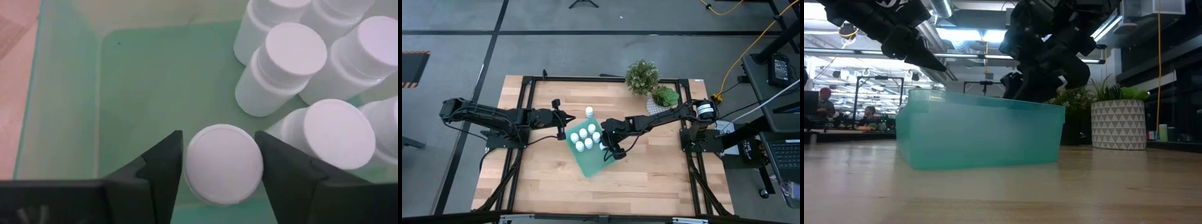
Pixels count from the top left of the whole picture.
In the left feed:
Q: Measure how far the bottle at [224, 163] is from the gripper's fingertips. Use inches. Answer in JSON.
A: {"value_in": 0.7}
